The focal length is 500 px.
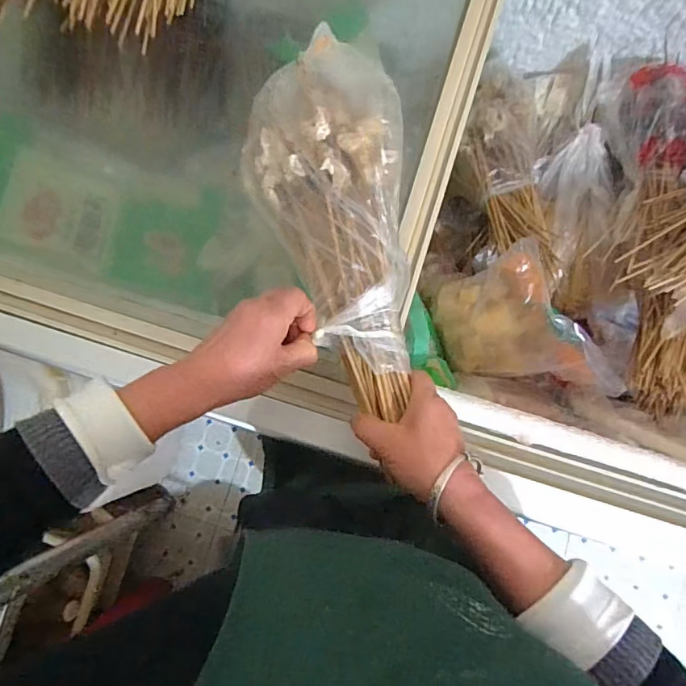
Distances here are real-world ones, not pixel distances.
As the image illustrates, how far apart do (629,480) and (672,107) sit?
540 mm

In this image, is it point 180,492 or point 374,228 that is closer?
point 374,228

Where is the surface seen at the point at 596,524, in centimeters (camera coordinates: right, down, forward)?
(61.7, 44.4, 122.0)

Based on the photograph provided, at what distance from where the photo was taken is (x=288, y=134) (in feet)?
1.407

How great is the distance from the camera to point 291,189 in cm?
44.8

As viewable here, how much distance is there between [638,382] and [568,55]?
555mm

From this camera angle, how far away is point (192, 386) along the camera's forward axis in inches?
14.03

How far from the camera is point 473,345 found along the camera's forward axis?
0.750 meters

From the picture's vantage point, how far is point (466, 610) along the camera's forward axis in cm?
27.7

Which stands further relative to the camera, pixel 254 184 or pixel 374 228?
pixel 254 184

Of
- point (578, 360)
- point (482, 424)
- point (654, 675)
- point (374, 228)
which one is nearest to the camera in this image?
point (654, 675)

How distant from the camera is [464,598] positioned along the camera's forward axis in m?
0.287

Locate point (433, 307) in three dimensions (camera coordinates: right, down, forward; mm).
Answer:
(146, -58, 804)

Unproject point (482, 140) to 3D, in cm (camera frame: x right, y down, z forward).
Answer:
(22.1, -32.1, 79.3)

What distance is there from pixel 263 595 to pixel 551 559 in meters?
0.206

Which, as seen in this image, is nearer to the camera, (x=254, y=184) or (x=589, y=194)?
(x=254, y=184)

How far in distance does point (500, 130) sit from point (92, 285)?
2.084ft

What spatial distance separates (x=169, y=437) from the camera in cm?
128.9

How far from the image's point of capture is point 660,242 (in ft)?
2.310

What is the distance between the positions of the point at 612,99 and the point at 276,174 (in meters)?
0.630

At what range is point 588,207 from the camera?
2.713 ft

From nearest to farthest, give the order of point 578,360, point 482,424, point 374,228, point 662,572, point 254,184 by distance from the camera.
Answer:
point 374,228 → point 254,184 → point 482,424 → point 578,360 → point 662,572

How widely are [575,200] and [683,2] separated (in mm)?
282
